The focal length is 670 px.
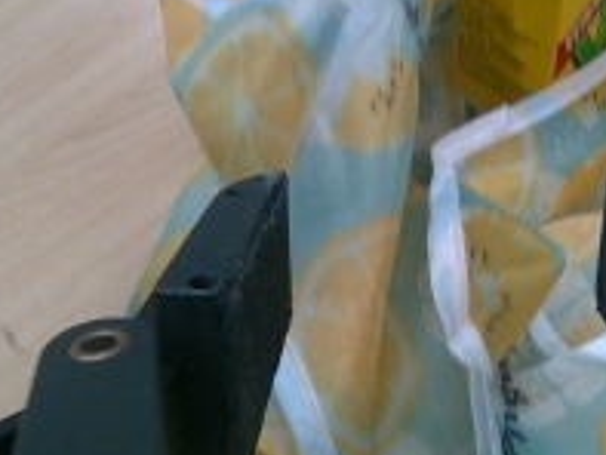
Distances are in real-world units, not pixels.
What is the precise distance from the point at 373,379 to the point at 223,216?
0.069 meters

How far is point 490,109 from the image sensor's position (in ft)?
0.708

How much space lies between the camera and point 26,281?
0.256 m

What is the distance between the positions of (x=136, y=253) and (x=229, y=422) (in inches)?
7.23

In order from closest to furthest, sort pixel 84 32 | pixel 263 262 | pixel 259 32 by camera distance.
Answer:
pixel 263 262 < pixel 259 32 < pixel 84 32

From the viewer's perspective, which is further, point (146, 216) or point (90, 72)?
point (90, 72)

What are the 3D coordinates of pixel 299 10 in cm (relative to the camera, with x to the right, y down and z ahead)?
(-0.1, -5.2, 15.7)

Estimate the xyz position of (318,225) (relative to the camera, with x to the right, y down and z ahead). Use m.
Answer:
(0.004, 0.000, 0.148)

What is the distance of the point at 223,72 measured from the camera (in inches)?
6.82

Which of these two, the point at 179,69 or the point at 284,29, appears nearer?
the point at 284,29

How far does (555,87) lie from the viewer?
184 millimetres

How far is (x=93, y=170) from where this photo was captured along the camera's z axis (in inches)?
11.02

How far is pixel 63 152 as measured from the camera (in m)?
0.289

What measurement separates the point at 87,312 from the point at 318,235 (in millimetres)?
126

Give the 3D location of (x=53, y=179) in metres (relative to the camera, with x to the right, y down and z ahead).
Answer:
(-0.100, -0.020, 0.282)

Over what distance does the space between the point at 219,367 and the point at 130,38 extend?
0.279 metres

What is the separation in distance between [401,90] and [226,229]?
0.072m

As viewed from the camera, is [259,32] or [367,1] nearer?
[367,1]

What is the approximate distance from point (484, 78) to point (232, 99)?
0.282 ft

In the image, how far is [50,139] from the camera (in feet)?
0.967

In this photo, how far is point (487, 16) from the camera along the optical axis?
188mm

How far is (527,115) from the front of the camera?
0.180m

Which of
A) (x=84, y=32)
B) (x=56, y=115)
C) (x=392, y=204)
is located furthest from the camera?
(x=84, y=32)
